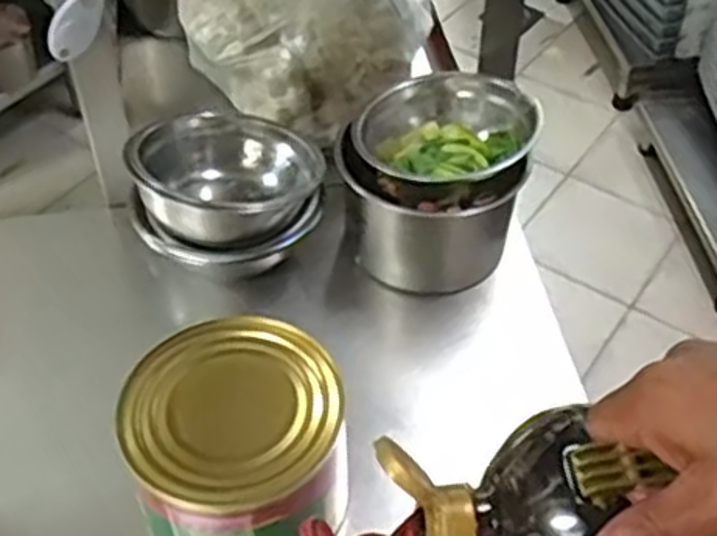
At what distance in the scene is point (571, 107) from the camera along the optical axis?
2.41 metres

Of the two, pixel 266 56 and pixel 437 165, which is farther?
pixel 266 56

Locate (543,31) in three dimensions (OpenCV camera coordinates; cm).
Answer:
(53.4, -68.3, 271.4)

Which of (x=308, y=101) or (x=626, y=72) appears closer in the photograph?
(x=308, y=101)

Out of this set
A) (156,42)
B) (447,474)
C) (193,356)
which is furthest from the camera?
(156,42)

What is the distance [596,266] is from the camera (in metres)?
2.05

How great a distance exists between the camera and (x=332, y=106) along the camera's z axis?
1036 mm

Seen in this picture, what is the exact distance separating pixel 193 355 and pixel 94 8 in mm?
311

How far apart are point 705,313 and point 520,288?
1.23 m

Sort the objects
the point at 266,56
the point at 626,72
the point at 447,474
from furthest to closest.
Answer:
the point at 626,72, the point at 266,56, the point at 447,474

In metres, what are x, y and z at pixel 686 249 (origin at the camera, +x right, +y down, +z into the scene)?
(0.730, -0.041, 2.082)

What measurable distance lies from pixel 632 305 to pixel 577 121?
1.971 ft

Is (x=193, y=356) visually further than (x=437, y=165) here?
No

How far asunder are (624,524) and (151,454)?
1.196 feet

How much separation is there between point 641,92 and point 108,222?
1.67 meters

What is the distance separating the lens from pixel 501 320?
0.87 metres

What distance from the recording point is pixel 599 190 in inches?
88.50

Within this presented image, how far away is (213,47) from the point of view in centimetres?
103.9

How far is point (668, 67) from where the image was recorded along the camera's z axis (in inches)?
92.75

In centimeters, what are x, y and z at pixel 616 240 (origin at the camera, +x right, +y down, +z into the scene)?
(58.1, -6.3, 211.4)

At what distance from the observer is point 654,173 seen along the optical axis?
232.2 cm

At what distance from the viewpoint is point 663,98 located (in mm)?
2269

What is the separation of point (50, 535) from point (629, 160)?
6.336 ft
